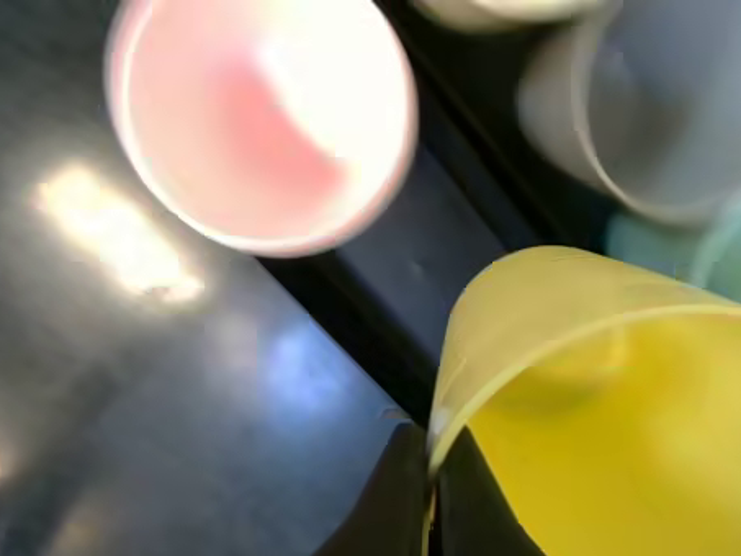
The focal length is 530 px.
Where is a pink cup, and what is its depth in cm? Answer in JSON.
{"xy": [262, 187], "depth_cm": 15.4}
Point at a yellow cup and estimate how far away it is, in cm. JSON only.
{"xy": [692, 435], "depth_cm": 13.2}
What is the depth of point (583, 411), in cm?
16.0
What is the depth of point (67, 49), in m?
0.202
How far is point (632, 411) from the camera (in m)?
0.150
